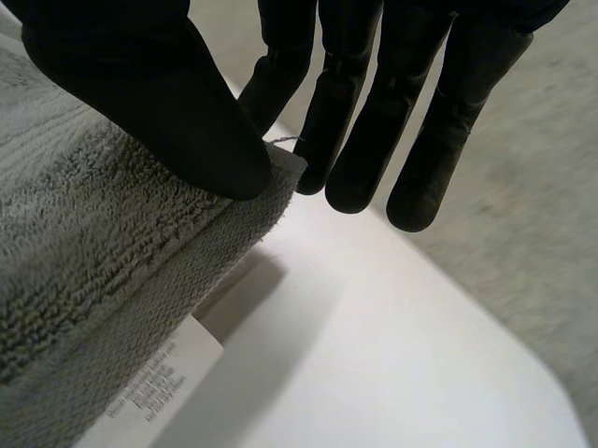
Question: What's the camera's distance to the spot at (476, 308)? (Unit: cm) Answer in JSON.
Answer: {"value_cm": 52.2}

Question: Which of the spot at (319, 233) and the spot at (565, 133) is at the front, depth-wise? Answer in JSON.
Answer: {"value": "spot at (319, 233)"}

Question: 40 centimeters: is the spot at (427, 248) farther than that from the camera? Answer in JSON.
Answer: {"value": true}

